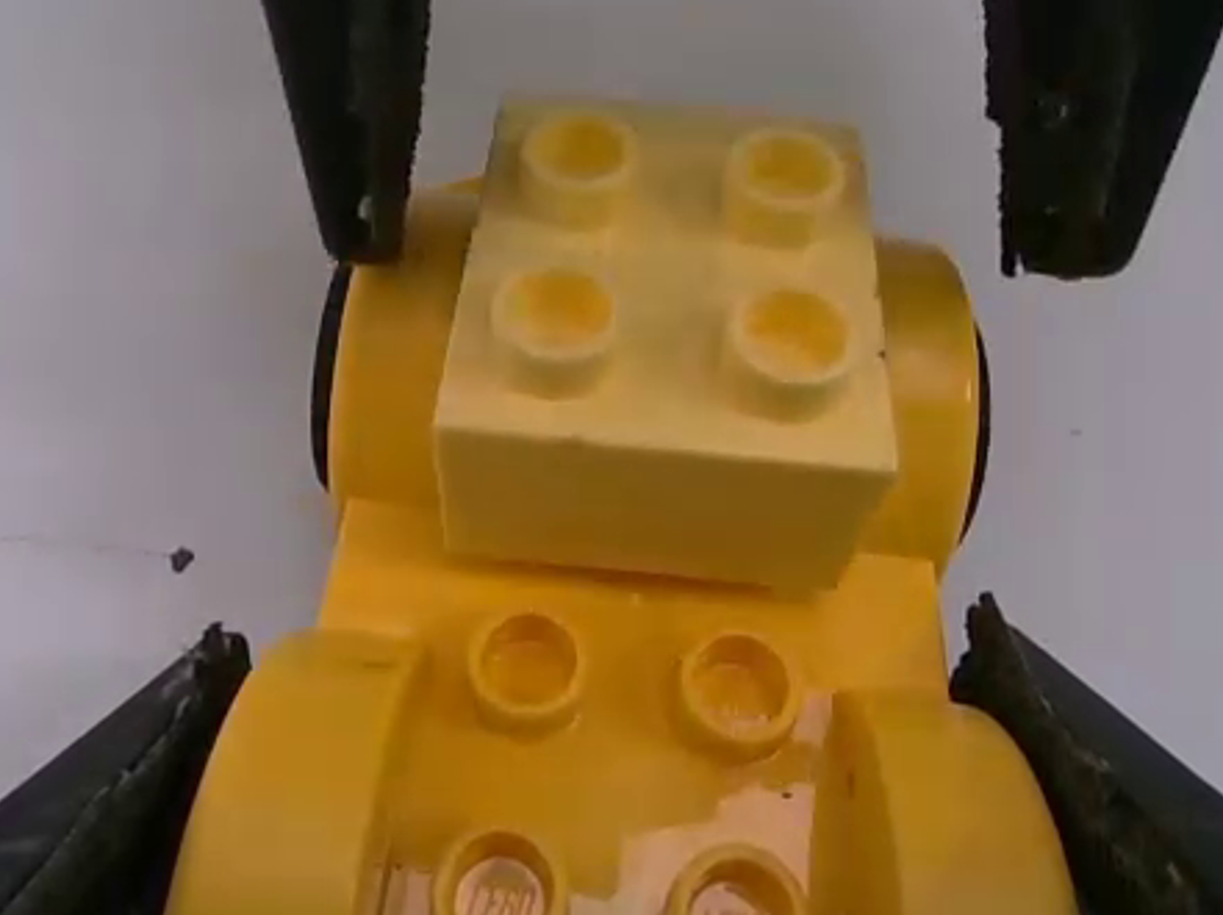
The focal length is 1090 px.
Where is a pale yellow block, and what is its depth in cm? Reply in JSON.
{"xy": [666, 381], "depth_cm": 8.0}
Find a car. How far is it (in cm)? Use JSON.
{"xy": [703, 694], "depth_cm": 8.6}
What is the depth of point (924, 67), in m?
0.170
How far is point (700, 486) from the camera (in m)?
0.080
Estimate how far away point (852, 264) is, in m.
0.088
